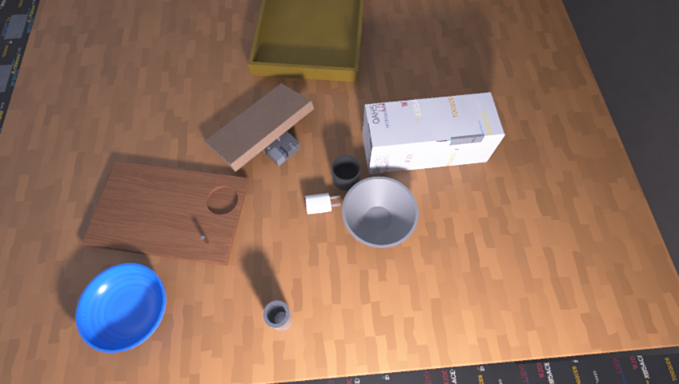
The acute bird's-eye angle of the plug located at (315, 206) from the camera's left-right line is 8°.
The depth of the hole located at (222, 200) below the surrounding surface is 0.7 cm.
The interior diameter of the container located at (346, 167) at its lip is 4.1 cm.
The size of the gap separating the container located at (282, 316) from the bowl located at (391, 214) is 13.2 cm.
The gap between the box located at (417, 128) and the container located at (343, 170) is 1.6 cm.
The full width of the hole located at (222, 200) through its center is 4.9 cm.
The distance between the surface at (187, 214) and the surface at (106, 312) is 17.3 cm.
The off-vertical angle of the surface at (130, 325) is 90°.
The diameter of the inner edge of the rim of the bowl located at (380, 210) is 10.4 cm.
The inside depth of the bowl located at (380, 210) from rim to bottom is 3.2 cm.
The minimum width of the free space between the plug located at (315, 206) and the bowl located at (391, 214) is 1.8 cm.
